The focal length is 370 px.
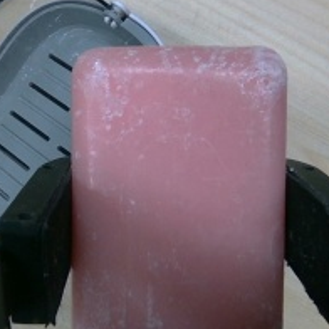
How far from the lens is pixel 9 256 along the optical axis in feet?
0.224

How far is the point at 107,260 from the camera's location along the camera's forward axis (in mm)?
84

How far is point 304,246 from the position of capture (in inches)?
3.30

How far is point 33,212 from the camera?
71 millimetres

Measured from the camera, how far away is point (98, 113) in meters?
0.082

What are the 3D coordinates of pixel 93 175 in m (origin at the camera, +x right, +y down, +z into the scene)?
(-0.016, 0.002, 0.083)

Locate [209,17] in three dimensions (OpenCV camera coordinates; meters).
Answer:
(0.024, -0.081, 0.201)

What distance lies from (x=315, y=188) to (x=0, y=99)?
14.7 centimetres

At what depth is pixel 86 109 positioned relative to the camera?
0.269ft

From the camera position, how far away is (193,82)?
81mm

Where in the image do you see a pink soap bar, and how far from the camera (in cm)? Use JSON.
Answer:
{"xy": [176, 203], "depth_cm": 8.3}

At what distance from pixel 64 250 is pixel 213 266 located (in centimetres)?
3.4

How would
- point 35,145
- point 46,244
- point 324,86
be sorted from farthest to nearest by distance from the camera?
1. point 324,86
2. point 35,145
3. point 46,244

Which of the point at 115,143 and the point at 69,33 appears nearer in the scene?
the point at 115,143

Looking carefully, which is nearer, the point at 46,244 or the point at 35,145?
the point at 46,244

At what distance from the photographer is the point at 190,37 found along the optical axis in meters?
0.200

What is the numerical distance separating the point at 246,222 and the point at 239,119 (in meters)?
0.023
